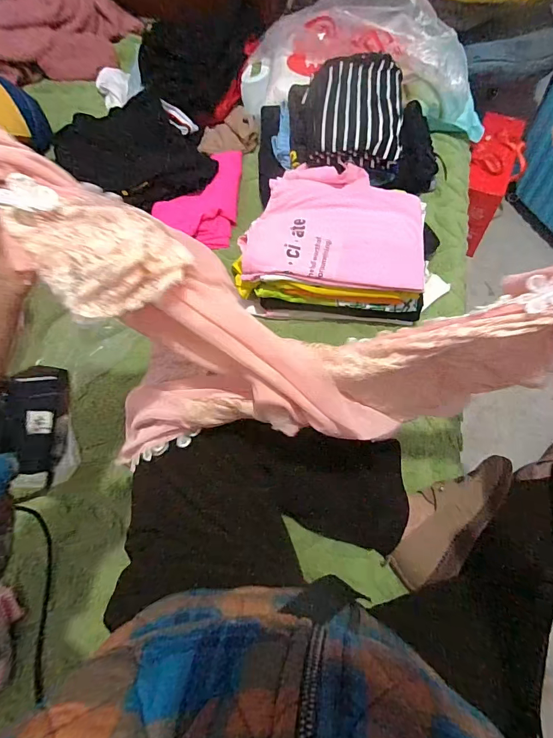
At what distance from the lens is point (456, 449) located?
0.598 meters

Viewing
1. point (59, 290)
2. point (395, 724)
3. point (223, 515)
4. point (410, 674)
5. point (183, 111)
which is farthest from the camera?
point (183, 111)

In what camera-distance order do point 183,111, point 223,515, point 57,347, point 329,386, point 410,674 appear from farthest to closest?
point 183,111 > point 57,347 > point 223,515 > point 329,386 > point 410,674

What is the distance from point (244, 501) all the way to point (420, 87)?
86.9 centimetres

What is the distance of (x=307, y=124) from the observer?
63.2 cm

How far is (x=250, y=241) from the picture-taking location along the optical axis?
1.974 ft

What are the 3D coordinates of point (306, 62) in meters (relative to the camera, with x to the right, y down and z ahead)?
(0.074, -0.654, 0.790)

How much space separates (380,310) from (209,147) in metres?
0.540

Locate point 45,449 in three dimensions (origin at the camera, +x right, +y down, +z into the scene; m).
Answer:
(-0.156, 0.053, 0.305)

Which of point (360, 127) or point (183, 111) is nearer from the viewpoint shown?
point (360, 127)

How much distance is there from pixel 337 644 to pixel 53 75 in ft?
4.174

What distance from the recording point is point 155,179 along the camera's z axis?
777 mm

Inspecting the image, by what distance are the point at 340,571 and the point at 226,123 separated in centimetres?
87.6

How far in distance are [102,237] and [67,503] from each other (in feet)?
1.416

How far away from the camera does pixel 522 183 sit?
3.745 feet

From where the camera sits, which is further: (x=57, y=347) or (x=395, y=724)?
(x=57, y=347)

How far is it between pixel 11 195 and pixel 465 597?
0.602m

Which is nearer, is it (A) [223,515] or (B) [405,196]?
(A) [223,515]

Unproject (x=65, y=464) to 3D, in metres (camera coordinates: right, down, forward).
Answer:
(-0.281, 0.126, 0.604)

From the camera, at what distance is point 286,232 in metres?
0.605

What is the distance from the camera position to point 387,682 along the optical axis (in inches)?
7.88

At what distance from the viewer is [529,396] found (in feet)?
3.057

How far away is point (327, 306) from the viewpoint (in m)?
0.618
